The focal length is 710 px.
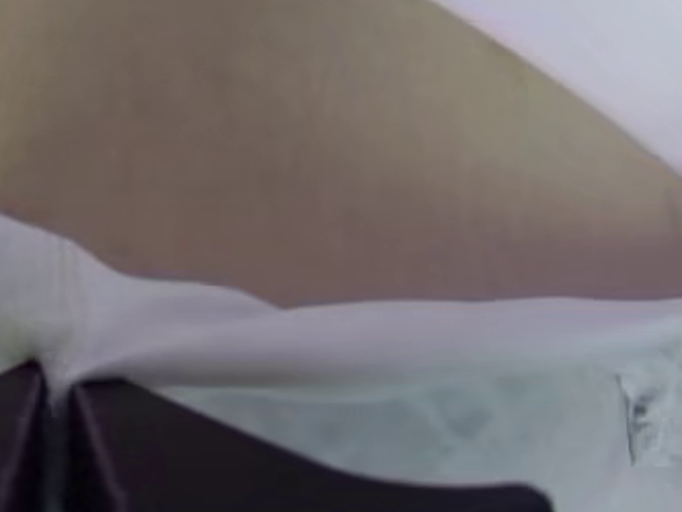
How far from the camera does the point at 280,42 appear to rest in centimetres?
25.9

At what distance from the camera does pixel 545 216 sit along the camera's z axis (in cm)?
39.4

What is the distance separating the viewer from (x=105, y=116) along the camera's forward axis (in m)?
0.198

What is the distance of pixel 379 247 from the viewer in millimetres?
279

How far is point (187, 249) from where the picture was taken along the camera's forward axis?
213 millimetres

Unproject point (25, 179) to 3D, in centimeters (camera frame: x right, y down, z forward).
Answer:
(-8.4, -2.0, 17.6)

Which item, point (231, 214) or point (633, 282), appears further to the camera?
point (633, 282)

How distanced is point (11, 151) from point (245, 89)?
9.2 cm

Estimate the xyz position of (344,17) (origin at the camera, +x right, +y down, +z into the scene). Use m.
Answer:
(0.005, -0.099, 0.292)

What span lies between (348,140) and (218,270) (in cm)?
8.5

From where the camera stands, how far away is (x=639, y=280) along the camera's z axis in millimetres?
505

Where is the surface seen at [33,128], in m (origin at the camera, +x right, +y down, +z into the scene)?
(-0.084, -0.035, 0.180)

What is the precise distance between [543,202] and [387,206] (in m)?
0.146

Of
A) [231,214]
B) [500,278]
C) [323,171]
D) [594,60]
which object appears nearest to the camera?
[231,214]

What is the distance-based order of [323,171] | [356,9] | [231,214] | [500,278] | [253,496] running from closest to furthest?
[253,496]
[231,214]
[323,171]
[356,9]
[500,278]

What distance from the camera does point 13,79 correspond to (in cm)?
17.7

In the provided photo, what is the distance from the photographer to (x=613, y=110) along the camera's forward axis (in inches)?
20.60

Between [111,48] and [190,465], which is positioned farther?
[111,48]

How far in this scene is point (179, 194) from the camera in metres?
0.213

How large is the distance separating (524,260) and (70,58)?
0.840 feet

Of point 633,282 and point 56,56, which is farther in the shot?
point 633,282

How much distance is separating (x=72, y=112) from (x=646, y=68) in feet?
1.394

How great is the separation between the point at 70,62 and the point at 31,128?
0.084ft
